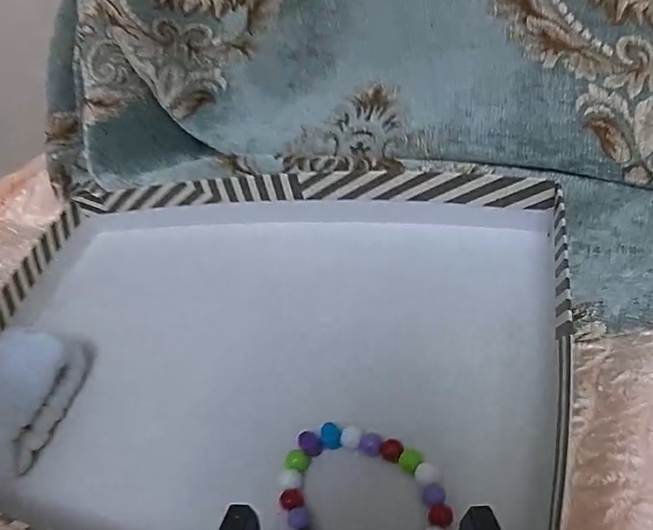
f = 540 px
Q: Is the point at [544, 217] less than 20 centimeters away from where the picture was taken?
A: No
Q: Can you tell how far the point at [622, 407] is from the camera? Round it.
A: Roughly 19 centimeters
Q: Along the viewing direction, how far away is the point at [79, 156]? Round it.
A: Roughly 44 centimeters
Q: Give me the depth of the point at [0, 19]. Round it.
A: Roughly 49 centimeters
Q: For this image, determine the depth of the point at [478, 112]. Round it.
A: Roughly 30 centimeters
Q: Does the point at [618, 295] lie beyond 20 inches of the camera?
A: No
